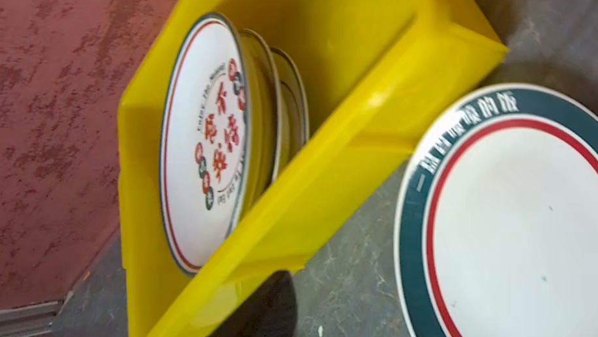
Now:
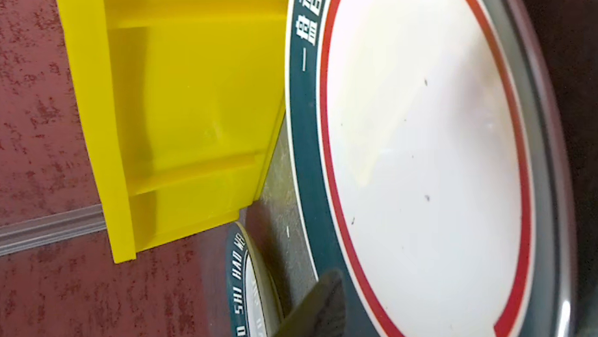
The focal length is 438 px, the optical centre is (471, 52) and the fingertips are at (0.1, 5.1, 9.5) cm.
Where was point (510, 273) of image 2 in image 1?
out of view
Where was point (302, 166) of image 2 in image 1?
[406, 263]
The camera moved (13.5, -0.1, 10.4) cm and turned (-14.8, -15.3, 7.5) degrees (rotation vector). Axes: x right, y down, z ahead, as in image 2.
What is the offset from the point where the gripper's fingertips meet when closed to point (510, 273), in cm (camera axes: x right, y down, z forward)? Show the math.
Match in image 1: out of view, so can't triangulate
Estimated depth: about 11.4 cm
Right of the camera: about 1.0 cm
Down from the camera: about 5.4 cm
From the fingertips = (right, down, depth) - fingertips = (1.0, 5.4, 11.4) - (0.1, 5.1, 9.5) = (0.9, 0.3, 1.9) cm
Would closing now pinch that exact spot? no
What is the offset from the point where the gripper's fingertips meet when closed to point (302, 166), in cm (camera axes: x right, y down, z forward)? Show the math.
Match in image 1: (406, 263)
Lens distortion: small
Without the rotation = (406, 263) rotated by (14.8, 15.3, -7.5) degrees = (543, 135)
Parallax in x = 543 - 302 = 241 px
Pixels from centre = 543 - 471 = 72 px
Depth = (focal length * move right - pixels from centre * move ahead) / parallax = (438 * 13.5 - 72 * 10.4) / 241 = (5913 - 748.8) / 241 = 5164.2 / 241 = 21.4 cm
Right of the camera: about -8.3 cm
Down from the camera: about 5.2 cm
From the fingertips = (right, down, depth) - fingertips = (-8.3, 5.2, 21.4) - (0.1, 5.1, 9.5) = (-8.4, 0.1, 11.9) cm
Would closing now pinch that exact spot? no
